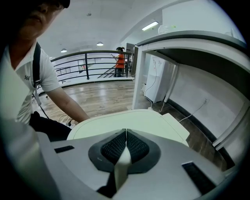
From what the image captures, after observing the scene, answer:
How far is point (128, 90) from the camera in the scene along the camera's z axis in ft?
4.495

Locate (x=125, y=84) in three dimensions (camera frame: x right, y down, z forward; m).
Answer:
(-0.008, -0.471, 1.705)

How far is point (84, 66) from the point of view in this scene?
1541mm

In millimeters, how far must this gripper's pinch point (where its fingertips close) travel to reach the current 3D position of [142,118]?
67

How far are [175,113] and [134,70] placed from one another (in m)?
2.030

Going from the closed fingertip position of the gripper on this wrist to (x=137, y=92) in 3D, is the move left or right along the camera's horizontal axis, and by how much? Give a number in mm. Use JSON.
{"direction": "right", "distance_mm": 128}

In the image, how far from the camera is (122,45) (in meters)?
3.178

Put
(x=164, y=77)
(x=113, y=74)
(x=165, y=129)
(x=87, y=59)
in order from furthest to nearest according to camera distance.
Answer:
(x=113, y=74) > (x=87, y=59) > (x=164, y=77) > (x=165, y=129)

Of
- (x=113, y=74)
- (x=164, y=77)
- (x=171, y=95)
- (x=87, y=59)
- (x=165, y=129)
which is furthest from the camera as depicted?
(x=113, y=74)

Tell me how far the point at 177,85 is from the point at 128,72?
1814 mm

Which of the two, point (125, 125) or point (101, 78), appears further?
point (101, 78)

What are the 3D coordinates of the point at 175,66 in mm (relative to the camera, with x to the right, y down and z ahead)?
(780, -544, 680)

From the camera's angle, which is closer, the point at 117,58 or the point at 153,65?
the point at 153,65

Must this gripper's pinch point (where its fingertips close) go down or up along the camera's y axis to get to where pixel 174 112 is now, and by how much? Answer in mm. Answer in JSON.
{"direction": "down", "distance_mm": 141}

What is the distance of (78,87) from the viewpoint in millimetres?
1443

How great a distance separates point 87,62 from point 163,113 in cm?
246.5

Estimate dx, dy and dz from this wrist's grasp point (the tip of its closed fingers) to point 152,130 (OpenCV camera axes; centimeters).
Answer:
(7.2, 2.0, 2.4)

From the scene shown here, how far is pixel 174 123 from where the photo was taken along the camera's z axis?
5.72 inches

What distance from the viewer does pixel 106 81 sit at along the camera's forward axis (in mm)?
1896

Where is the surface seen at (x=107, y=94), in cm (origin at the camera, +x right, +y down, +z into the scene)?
(-35.3, -11.1, 110.9)

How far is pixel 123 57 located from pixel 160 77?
1721 millimetres

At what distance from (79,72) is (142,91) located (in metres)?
2.132

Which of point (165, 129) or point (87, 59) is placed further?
point (87, 59)

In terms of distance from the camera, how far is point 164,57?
0.524m

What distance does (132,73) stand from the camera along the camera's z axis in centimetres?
222.0

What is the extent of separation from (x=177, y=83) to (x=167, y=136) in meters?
1.067

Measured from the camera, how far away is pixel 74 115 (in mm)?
271
